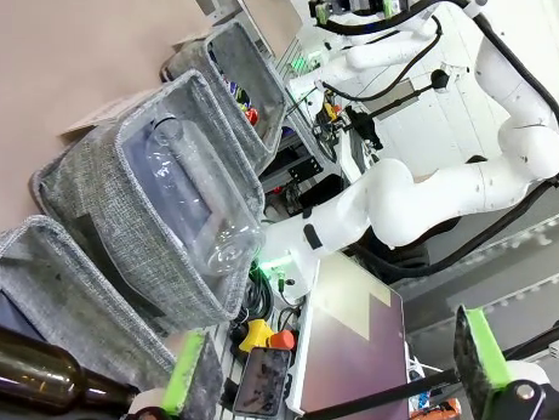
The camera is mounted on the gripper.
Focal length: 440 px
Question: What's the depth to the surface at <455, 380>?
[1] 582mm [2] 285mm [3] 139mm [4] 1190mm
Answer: 1

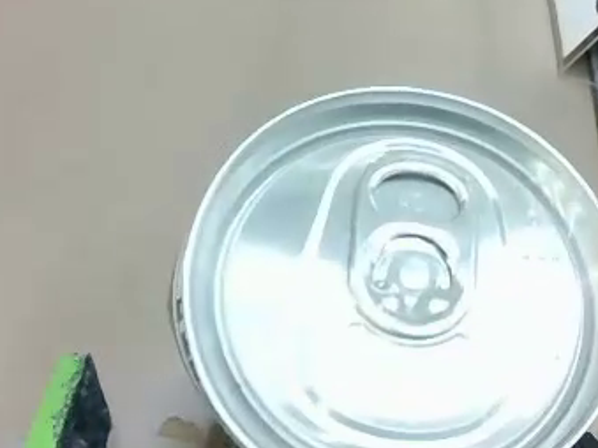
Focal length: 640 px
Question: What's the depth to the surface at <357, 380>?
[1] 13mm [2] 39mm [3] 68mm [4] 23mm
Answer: 3

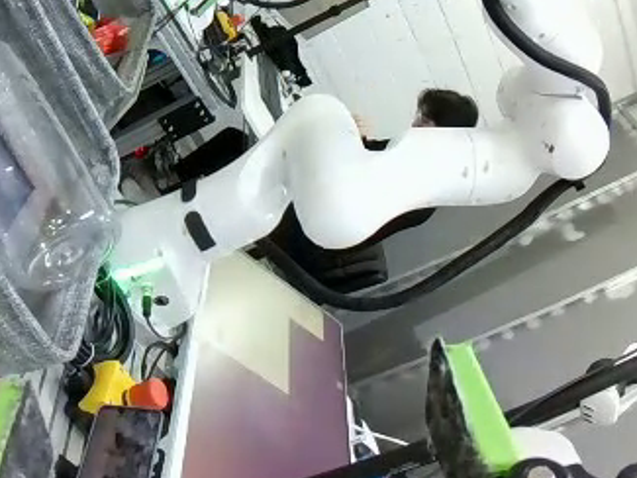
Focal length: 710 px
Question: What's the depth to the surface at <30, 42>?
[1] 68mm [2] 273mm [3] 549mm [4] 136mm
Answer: 3

